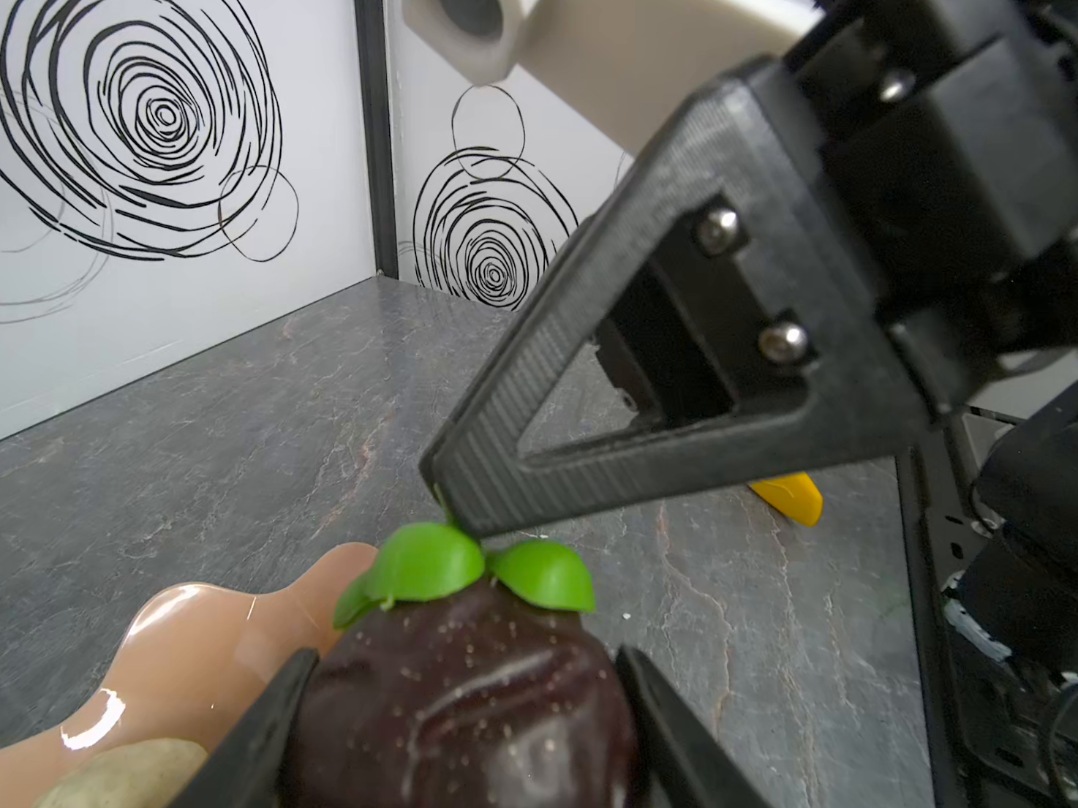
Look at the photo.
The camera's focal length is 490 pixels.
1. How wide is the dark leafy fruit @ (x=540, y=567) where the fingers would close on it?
1.2 cm wide.
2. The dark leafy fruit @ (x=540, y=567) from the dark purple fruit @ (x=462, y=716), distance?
Roughly 2.6 cm.
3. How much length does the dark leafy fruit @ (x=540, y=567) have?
Estimated 1.8 cm.
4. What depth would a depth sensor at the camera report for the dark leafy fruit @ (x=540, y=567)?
8.4 cm, roughly.
